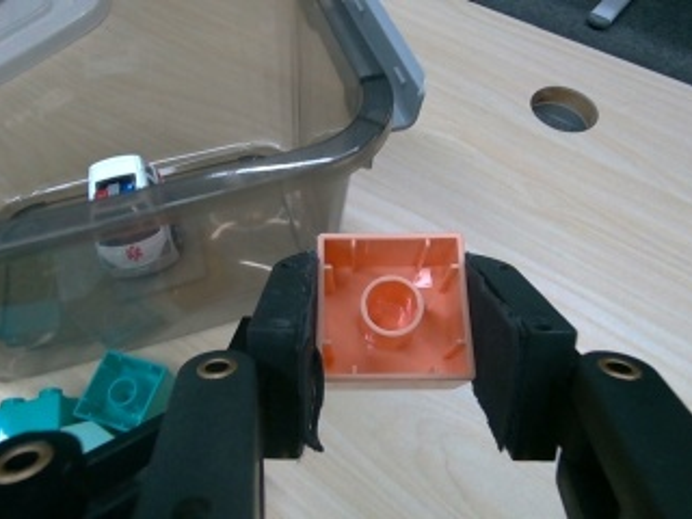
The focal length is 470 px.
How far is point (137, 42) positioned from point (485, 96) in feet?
0.792

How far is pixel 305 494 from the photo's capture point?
216 millimetres

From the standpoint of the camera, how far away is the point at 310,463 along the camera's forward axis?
0.223 meters

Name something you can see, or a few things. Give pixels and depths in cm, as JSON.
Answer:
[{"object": "orange brick", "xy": [390, 310], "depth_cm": 9.6}, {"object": "car", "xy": [130, 213], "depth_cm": 13.7}]

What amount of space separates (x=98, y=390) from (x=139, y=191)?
12.8cm

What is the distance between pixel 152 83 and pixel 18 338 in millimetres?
163

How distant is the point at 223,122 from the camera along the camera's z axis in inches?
12.21

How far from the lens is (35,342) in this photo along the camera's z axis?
0.203 m

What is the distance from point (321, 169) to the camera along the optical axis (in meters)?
0.146

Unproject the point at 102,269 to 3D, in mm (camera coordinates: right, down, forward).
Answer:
(-88, 4, 170)

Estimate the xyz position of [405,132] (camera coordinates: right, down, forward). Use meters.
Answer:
(0.042, -0.090, 0.334)

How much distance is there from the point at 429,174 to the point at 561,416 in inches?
10.09

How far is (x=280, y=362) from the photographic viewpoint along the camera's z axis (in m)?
0.071

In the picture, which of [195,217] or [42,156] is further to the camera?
[42,156]

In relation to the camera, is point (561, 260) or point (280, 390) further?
point (561, 260)

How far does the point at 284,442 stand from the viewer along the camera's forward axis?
2.97 inches

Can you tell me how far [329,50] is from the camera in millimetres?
197

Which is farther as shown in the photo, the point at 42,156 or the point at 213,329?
the point at 42,156
